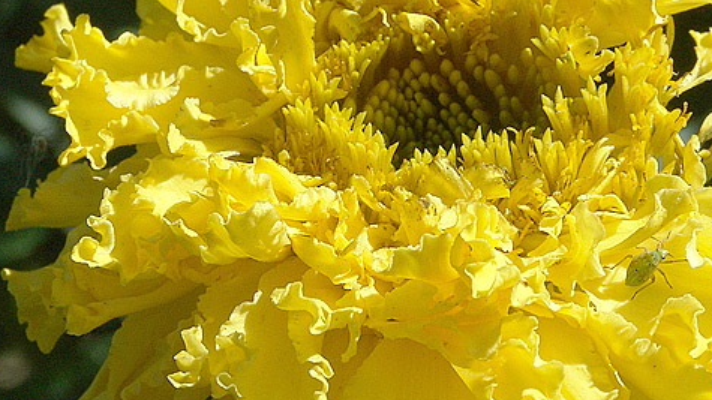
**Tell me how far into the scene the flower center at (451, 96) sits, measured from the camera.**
170mm

